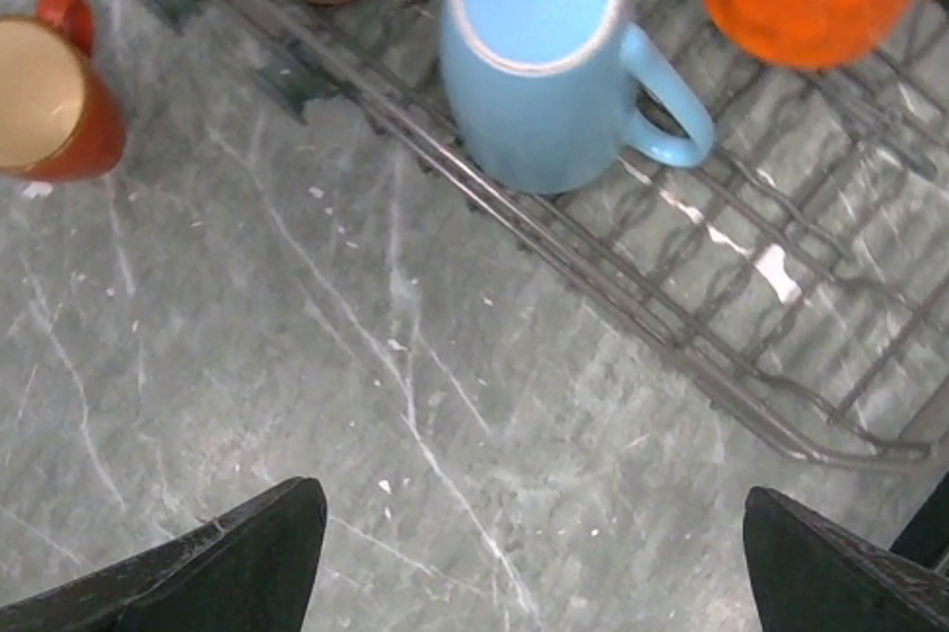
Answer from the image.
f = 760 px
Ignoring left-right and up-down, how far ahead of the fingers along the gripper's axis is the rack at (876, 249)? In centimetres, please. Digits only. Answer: 21.2
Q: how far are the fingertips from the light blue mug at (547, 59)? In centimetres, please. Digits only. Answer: 16.8
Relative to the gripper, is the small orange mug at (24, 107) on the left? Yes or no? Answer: yes
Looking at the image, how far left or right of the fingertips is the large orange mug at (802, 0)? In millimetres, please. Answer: right by 90
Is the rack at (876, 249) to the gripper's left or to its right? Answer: right
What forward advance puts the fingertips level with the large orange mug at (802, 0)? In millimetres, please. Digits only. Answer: 202
